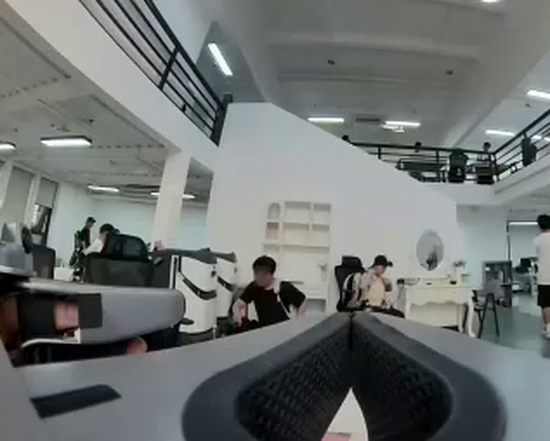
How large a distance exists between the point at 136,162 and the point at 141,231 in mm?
2204

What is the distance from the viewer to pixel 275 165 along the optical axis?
3.996 m

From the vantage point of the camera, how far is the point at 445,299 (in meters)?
2.840

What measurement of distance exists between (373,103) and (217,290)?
665.3 centimetres

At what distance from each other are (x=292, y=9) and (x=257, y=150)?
3.290 metres

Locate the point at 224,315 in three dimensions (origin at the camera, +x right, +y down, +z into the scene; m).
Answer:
(-0.653, 1.179, 3.375)

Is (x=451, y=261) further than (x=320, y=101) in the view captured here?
No

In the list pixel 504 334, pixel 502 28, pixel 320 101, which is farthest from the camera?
pixel 320 101

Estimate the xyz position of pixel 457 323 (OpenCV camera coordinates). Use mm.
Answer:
(2418, 1538, 3013)

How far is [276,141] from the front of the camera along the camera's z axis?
4065 millimetres

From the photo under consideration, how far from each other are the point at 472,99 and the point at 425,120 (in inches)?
82.34

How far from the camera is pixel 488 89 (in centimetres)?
426.7

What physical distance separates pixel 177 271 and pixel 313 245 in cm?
175.7

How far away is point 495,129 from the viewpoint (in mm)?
5650

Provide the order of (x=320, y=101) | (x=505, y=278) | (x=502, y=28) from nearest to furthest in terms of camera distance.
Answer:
(x=502, y=28)
(x=505, y=278)
(x=320, y=101)

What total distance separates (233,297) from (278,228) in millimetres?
1108

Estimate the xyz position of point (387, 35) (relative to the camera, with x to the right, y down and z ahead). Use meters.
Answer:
(2.286, -4.089, 4.586)

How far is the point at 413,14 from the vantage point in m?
3.891

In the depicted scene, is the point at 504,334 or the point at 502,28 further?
the point at 502,28

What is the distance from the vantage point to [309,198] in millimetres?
3785

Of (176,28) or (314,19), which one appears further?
(314,19)

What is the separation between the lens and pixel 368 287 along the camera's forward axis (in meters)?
2.940

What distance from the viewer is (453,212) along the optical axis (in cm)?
327.2
